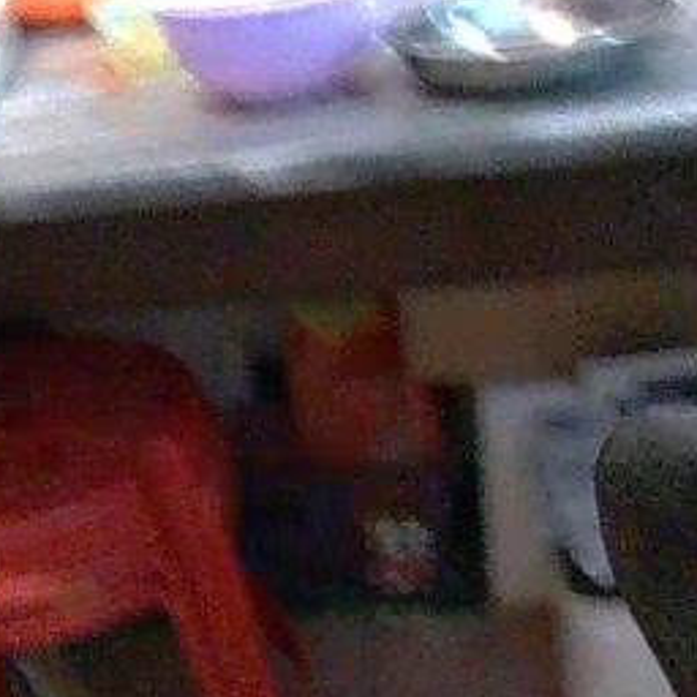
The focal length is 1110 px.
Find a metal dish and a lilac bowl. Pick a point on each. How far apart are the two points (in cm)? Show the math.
Metal dish: pixel (529, 25), depth: about 64.6 cm
Lilac bowl: pixel (268, 28), depth: about 57.9 cm
Offset across the image: about 15.7 cm
Depth offset = 64.6 - 57.9 = 6.7 cm
Straight-line distance = sqrt(offset across the image^2 + depth offset^2) = sqrt(15.7^2 + 6.7^2) = 17.1 cm
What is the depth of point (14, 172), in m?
0.61
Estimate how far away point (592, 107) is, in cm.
54.2
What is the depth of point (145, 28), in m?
0.75
